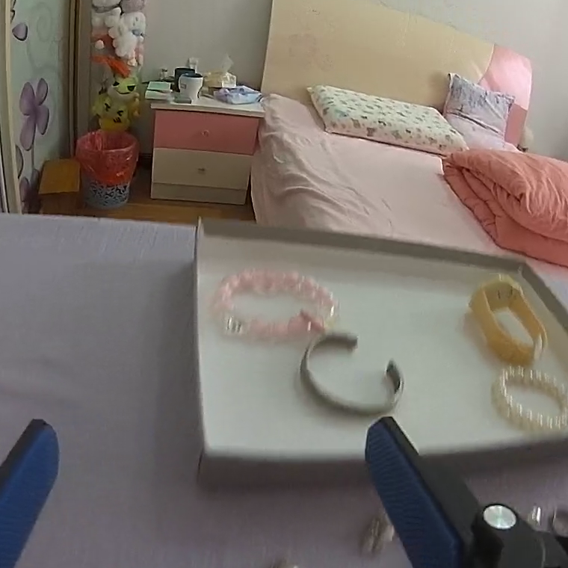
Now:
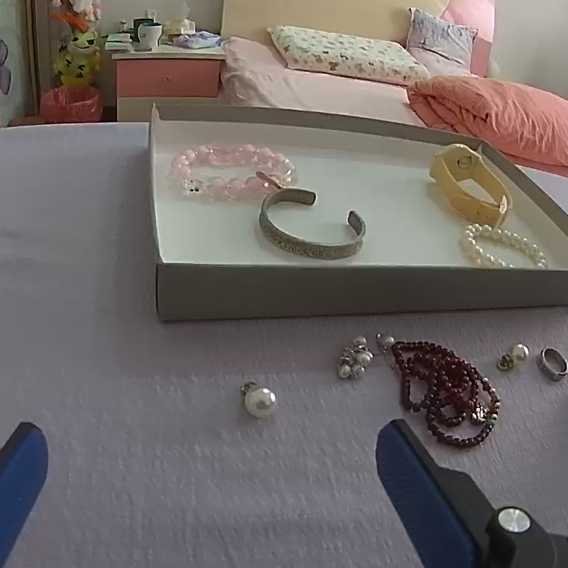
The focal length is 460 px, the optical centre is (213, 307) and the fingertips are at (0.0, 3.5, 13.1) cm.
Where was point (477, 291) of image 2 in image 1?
[502, 455]
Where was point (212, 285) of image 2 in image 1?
[253, 469]
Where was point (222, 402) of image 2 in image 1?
out of view
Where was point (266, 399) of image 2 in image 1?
out of view
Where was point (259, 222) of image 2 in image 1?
[300, 373]
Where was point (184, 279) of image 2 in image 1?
[227, 464]
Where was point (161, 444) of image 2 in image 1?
out of view
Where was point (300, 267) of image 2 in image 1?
[338, 457]
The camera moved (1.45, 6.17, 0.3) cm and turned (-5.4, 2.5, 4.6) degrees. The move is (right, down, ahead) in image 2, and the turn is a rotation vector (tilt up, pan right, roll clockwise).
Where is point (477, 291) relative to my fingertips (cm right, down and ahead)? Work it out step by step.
Same point in image 1: (502, 455)
Lens distortion: too large to triangulate
Estimated depth ≈ 22.7 cm
Right of the camera ≈ 14.8 cm
Down from the camera ≈ -0.9 cm
From the fingertips = (right, down, depth) - fingertips = (14.8, -0.9, 22.7) - (0.0, 3.5, 13.1) = (14.8, -4.4, 9.6) cm
Between the fingers? no
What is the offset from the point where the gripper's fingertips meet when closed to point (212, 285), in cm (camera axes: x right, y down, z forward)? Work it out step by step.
Same point in image 1: (253, 469)
Lens distortion: small
With the camera's turn undone = (253, 469) rotated by (5.4, -2.5, -4.6) degrees = (243, 419)
Disparity in y = 419 - 285 = 134 px
Pixels from centre = 419 - 307 = 112 px
Depth = (focal length * move down - pixels from centre * move ahead) / disparity = (460 * 6.17 - 112 * 0.3) / 134 = (2838.2 - 33.6) / 134 = 2804.6 / 134 = 20.9 cm
Right of the camera = (x - centre x) * depth / focal length = (212 - 213) * 20.9 / 460 = 0.0 cm
Down from the camera = (y - centre y) * depth / focal length = (285 - 307) * 20.9 / 460 = -1.0 cm
From the fingertips = (right, down, depth) - fingertips = (0.0, -1.0, 20.9) - (0.0, 3.5, 13.1) = (0.0, -4.5, 7.8) cm
Between the fingers? no
